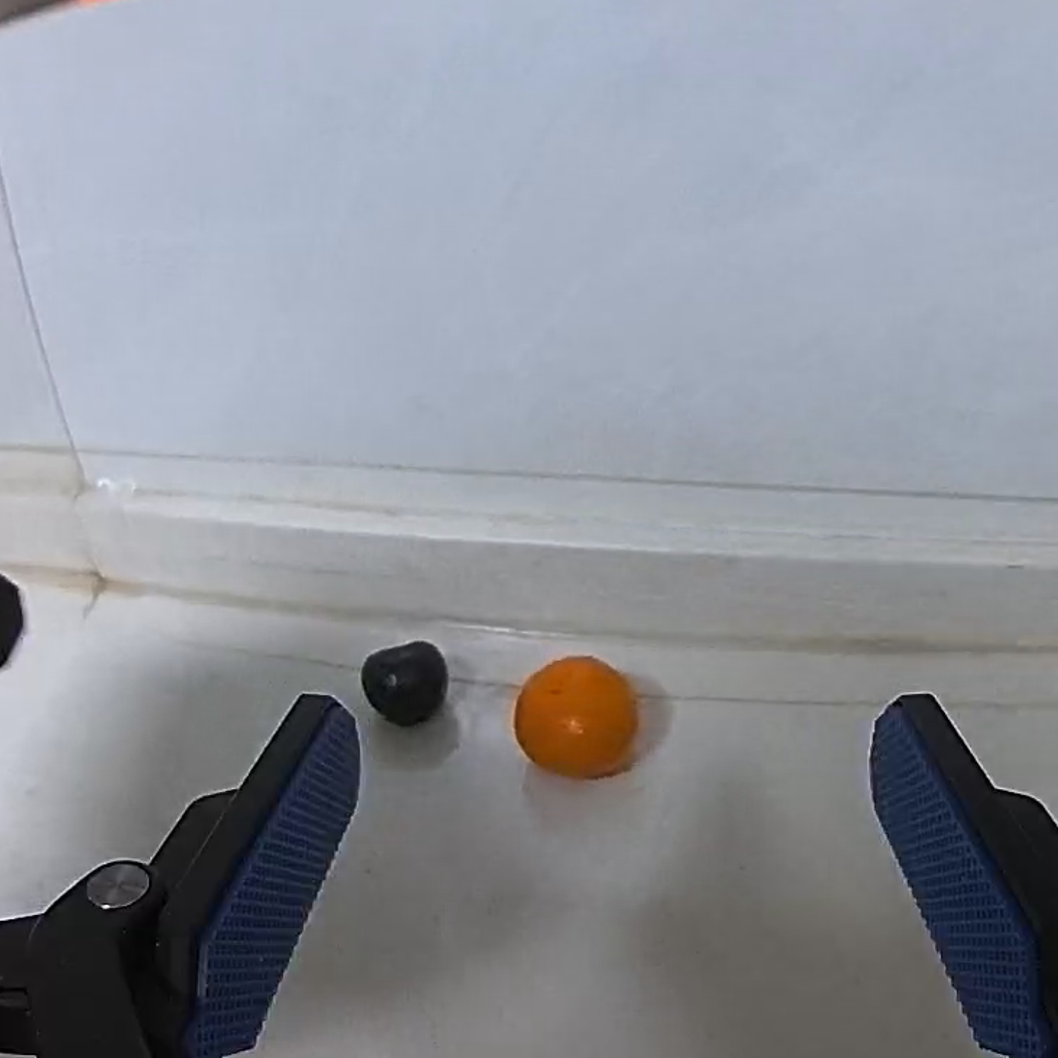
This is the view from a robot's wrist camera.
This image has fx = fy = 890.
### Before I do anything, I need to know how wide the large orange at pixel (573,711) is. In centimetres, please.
approximately 3.8cm

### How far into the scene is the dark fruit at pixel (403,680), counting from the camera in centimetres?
approximately 28.3cm

